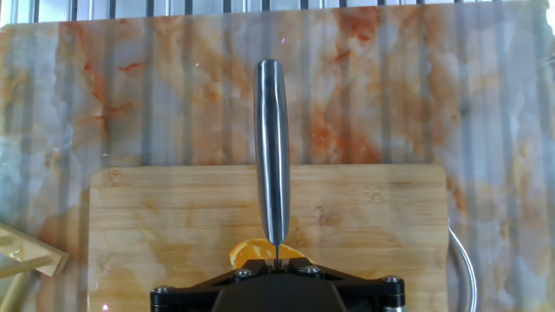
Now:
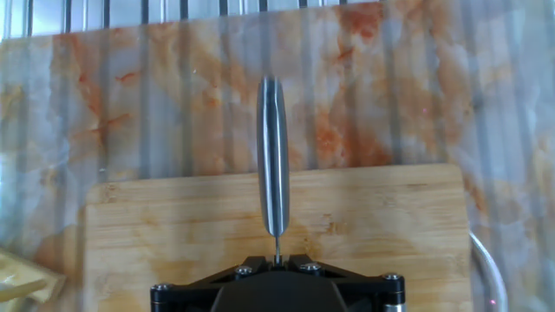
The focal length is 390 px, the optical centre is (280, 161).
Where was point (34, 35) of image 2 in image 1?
[40, 21]
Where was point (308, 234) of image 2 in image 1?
[299, 224]
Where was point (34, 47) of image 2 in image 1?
[40, 33]
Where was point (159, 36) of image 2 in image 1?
[163, 30]
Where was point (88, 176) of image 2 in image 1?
[92, 160]
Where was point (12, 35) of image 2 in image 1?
[19, 20]
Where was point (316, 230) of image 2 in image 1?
[307, 221]
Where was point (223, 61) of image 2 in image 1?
[225, 56]
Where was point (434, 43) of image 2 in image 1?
[426, 49]
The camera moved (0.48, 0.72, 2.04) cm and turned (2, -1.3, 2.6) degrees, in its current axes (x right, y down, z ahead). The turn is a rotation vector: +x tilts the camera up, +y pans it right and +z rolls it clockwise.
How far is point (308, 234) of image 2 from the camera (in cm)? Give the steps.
Match in image 1: (299, 224)
Lens distortion: small
With the camera's turn undone = (299, 224) rotated by (-2, 1.3, -2.6) degrees = (311, 237)
Disparity in x = 311 - 308 = 3 px, too small to triangulate
Depth by eye ≈ 34.0 cm
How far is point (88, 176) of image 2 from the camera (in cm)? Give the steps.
Match in image 1: (92, 160)
Lens distortion: small
With the camera's turn undone = (92, 160) rotated by (-2, 1.3, -2.6) degrees = (103, 182)
Disparity in x = 103 - 88 = 15 px
Pixels from centre = 103 - 280 = -177 px
Depth = (focal length · move right - pixels from centre · move ahead) / disparity = (390 · 0.48 - (-177) · 2.04) / 15 = (187.2 - (-361.08)) / 15 = 548.28 / 15 = 36.6 cm
